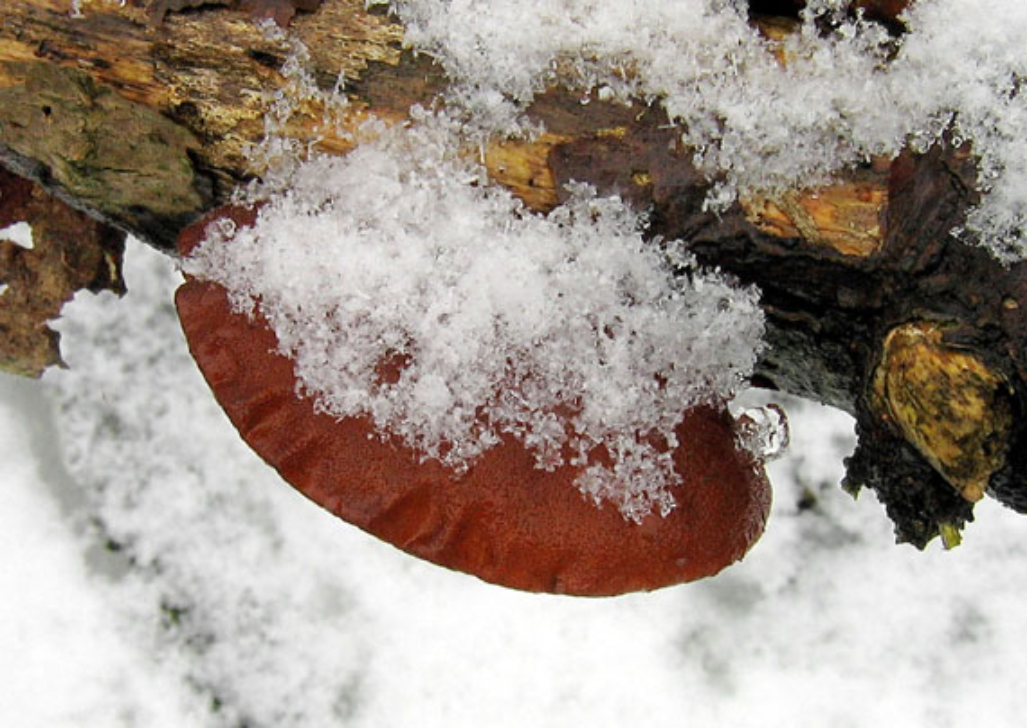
<question>Please report the distance between the lens and the brown fungus cap. In mm, please. A rough figure will do. Format: JSON</question>
<answer>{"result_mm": 131}</answer>
